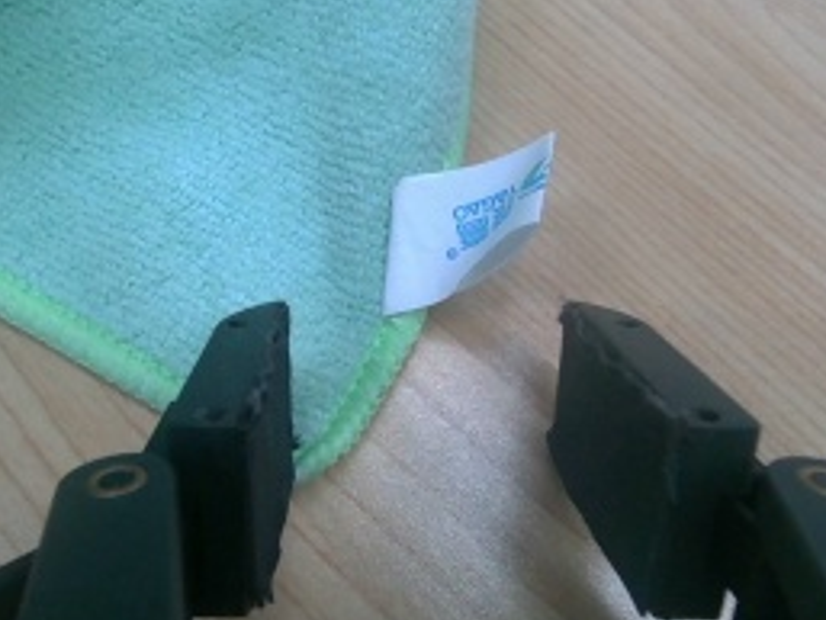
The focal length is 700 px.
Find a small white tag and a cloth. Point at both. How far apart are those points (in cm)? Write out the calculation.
Small white tag: pixel (464, 210), depth ≈ 10.0 cm
Cloth: pixel (114, 120), depth ≈ 11.5 cm
Gap across the image ≈ 5.8 cm
Depth gap = 11.5 - 10.0 = 1.5 cm
Straight-line distance = √(gap across the image² + depth gap²) = √(5.8² + 1.5²) = 6.0 cm
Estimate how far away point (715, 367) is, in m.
0.114
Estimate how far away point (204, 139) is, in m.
0.112
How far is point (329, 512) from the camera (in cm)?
10.6
